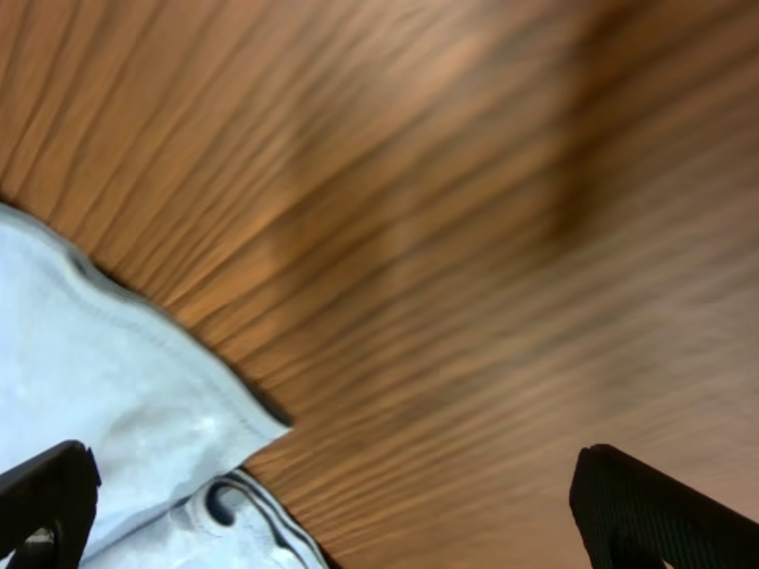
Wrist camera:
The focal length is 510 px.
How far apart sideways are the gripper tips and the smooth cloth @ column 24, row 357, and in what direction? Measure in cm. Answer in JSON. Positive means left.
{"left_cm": 12.5}

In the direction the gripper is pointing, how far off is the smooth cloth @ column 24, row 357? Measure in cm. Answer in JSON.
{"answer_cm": 10.1}

